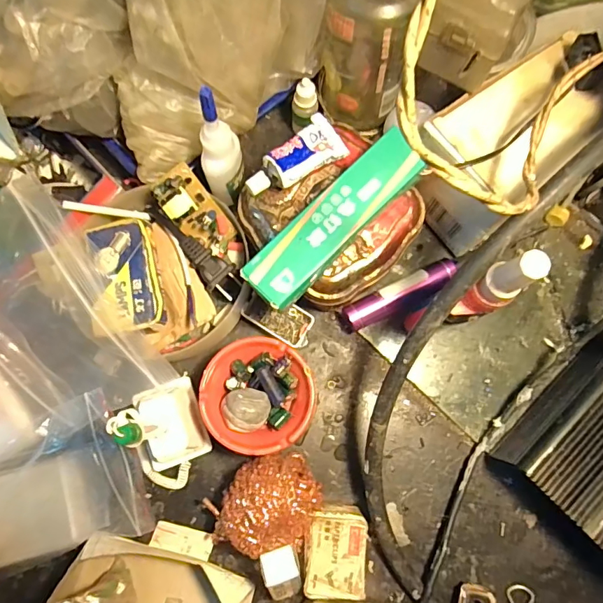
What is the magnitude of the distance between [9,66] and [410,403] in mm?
358

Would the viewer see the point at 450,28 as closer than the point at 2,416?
Yes

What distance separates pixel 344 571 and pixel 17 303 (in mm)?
300

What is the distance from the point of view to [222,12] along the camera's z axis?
24.8 cm

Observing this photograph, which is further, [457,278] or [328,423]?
[328,423]

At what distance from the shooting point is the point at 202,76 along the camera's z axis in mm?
283

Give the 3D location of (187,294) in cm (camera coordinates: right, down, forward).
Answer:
(-8.3, -0.5, 33.6)

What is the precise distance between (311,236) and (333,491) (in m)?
0.19

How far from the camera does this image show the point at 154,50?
274mm

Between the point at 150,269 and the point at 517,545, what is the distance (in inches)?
13.20

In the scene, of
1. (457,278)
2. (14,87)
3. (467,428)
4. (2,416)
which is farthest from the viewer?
(467,428)

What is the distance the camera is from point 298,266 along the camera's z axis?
0.29m

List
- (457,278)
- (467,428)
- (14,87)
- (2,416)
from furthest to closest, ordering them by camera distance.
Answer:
(467,428) > (2,416) > (14,87) > (457,278)

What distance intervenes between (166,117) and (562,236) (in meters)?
0.33

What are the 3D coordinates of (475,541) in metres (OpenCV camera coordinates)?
(0.129, 0.177, 0.341)

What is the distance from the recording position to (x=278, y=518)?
0.29 meters

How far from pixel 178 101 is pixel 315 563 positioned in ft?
1.07

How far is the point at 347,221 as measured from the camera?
0.966 feet

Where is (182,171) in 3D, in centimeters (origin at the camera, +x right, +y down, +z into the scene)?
(-8.8, -9.7, 34.3)

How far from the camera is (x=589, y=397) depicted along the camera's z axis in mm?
303

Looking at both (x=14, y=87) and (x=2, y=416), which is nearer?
(x=14, y=87)

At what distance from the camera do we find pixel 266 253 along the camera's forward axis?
293 mm

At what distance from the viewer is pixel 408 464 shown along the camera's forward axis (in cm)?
35.3
